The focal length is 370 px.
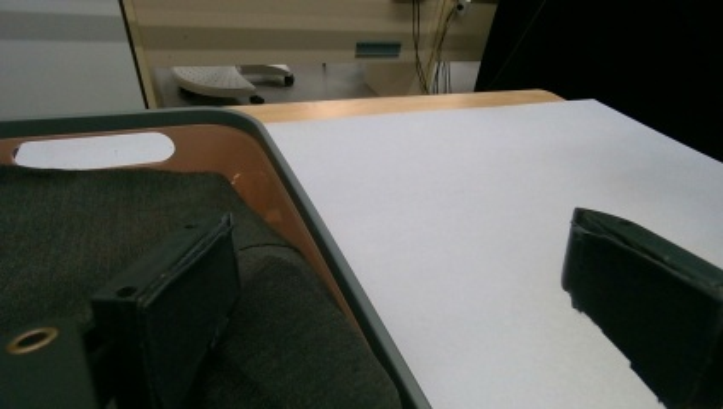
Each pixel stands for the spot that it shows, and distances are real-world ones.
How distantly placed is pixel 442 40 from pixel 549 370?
5.412ft

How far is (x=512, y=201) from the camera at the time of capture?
0.368 metres

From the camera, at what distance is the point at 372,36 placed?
151.2cm

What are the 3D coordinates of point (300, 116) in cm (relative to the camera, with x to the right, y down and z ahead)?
(-8.2, -11.7, 49.4)

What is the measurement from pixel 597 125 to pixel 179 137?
577 millimetres

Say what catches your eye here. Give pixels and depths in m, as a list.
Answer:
- cloth (103, 222): 0.180 m

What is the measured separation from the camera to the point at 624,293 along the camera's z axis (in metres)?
0.075

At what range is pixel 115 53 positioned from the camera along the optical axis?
3.772 ft

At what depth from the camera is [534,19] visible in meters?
1.326

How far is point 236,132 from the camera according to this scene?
250 millimetres

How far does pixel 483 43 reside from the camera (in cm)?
172.7

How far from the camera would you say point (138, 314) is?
57mm

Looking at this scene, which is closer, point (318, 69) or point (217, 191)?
point (217, 191)

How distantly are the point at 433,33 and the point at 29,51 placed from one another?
4.624 ft

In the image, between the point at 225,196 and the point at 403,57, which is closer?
the point at 225,196

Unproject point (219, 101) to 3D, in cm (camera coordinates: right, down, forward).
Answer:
(-69.7, -50.3, 179.8)

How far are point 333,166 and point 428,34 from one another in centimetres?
143.1

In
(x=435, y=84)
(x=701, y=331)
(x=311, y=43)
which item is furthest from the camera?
(x=435, y=84)
